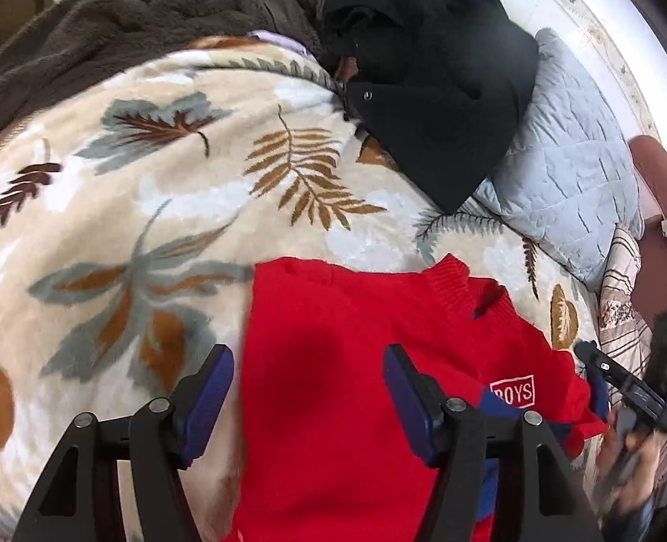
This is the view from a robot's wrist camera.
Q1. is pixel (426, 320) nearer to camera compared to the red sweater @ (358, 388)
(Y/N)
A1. N

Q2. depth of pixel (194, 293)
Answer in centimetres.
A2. 15.0 centimetres

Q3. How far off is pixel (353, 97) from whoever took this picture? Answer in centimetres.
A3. 31.5 centimetres

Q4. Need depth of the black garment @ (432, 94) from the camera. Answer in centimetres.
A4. 26.8 centimetres

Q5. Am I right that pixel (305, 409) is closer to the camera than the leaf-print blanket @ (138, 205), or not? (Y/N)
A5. Y

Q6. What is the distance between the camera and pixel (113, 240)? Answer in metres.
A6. 0.152 metres

